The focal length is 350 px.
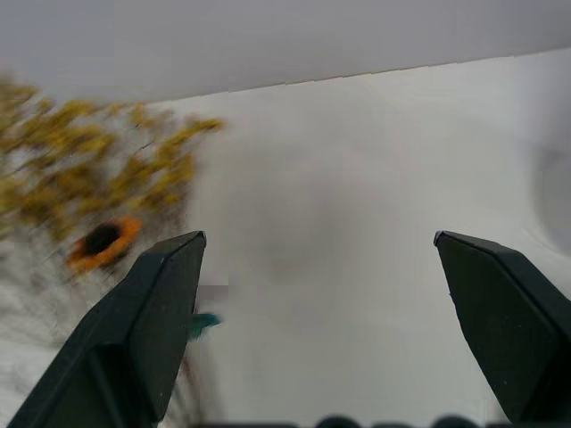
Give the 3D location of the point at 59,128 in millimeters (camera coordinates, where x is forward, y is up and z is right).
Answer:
(240, 61, -157)

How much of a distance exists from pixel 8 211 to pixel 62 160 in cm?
4.6

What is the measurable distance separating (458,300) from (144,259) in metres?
0.079

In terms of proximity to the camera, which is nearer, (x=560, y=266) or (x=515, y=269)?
(x=515, y=269)

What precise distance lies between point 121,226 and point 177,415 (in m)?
0.114

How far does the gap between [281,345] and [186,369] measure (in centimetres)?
5.6

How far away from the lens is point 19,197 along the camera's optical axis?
0.223m

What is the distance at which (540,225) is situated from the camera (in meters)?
0.242

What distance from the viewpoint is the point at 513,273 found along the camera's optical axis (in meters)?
0.072

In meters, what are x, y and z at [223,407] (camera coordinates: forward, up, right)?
(0.194, -0.107, -0.035)

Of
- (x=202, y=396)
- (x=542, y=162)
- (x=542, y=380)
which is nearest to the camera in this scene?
(x=542, y=380)

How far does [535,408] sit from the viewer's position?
0.211ft

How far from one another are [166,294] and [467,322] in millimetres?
72

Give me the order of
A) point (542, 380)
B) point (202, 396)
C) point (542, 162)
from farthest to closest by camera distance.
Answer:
point (542, 162) → point (202, 396) → point (542, 380)

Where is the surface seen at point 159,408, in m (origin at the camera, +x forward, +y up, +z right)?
(0.068, -0.038, -0.025)

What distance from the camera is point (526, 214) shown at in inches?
9.69

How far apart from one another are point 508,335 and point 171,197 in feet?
0.671

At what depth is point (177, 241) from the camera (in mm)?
94

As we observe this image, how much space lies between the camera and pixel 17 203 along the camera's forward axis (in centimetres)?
22.1

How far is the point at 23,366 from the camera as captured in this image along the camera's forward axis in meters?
0.192

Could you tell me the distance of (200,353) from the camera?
0.662 feet

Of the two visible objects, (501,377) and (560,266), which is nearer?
(501,377)

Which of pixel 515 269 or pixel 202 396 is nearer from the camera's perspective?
pixel 515 269
